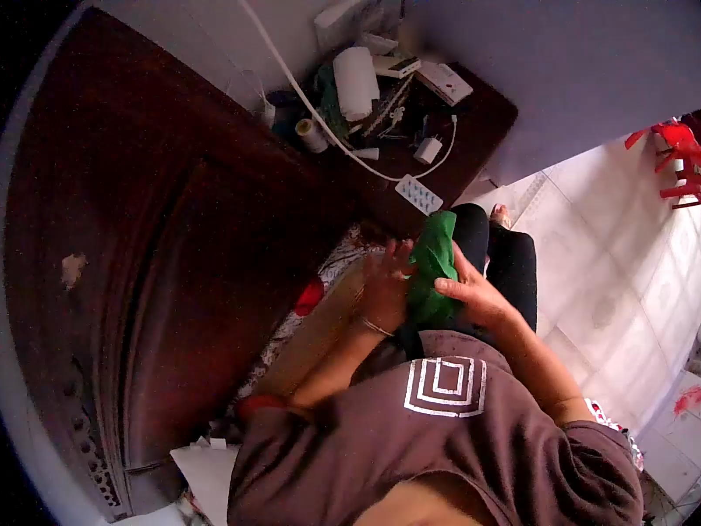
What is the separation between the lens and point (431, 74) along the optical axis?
48.4 centimetres

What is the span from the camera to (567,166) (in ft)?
3.069

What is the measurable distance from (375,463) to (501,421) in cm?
12.9

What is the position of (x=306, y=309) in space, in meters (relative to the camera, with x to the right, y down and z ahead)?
(-0.103, 0.105, 0.613)

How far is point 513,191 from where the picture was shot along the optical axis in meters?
0.999

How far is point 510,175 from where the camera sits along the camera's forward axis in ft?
3.284

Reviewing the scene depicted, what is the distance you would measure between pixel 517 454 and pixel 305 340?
533 millimetres

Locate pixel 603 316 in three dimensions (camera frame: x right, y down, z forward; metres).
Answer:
(1.390, 0.283, 0.983)

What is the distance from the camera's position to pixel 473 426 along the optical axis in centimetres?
20.6

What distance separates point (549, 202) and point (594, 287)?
0.553m

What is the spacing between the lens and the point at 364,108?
416 mm

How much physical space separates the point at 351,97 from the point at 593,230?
134.9 centimetres

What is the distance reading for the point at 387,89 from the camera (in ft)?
1.407

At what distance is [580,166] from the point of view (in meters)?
0.915

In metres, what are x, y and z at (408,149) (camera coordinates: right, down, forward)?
(0.119, -0.249, 0.540)

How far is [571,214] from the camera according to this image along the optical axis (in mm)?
975

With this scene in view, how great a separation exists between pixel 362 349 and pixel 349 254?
0.266 metres
